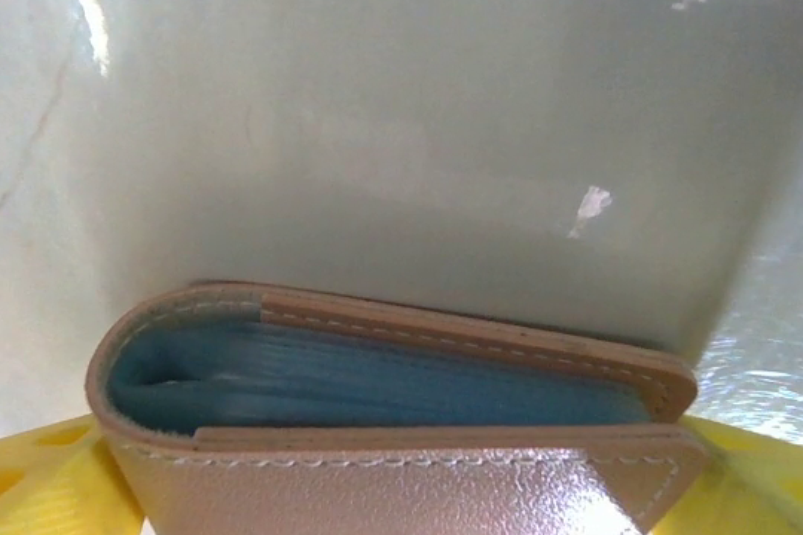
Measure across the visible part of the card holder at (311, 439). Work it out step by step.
Physical size ≈ 6.7 cm
Edges: (107, 434), (687, 434)
Size in the image = 687 − 107 = 580 px
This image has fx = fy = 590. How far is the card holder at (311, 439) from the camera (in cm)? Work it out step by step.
Distance = focal length × physical size / size in the image = 590 × 6.7 / 580 = 6.8 cm
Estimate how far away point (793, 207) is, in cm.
6.0
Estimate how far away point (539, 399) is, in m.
0.074
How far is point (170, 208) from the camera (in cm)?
7.0
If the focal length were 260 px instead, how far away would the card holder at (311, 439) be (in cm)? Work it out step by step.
Distance = focal length × physical size / size in the image = 260 × 6.7 / 580 = 3.0 cm
